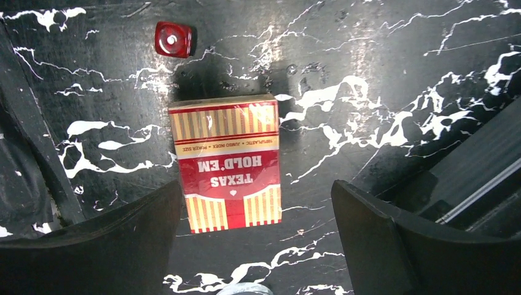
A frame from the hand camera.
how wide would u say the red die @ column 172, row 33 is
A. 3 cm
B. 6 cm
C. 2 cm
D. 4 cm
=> C
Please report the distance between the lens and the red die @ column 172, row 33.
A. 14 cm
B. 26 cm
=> A
